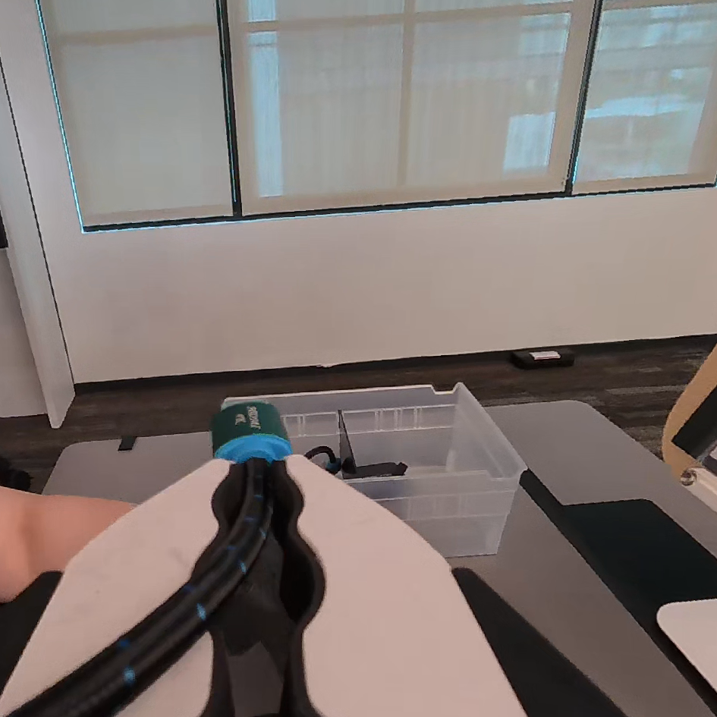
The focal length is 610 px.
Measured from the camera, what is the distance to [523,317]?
3377 millimetres

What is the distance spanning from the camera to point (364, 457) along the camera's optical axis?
2.466 feet

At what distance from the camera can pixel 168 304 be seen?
2.985 m

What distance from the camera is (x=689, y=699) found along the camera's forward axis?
1.431ft

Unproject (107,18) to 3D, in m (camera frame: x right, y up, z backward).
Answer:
(-1.025, 1.301, -2.707)

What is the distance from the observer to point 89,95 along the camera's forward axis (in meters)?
2.754

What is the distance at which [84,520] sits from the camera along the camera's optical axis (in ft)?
1.617

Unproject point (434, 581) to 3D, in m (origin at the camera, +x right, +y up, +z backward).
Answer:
(0.012, -0.034, -0.090)

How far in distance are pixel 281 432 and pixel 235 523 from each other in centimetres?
3.6

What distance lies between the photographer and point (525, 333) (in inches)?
133.97

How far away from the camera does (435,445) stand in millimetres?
760

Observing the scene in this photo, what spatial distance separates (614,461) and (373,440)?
292mm

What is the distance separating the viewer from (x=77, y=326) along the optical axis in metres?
2.924

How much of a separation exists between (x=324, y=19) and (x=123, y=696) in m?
3.142

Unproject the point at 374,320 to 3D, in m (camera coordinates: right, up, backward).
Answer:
(0.062, 0.140, -3.219)
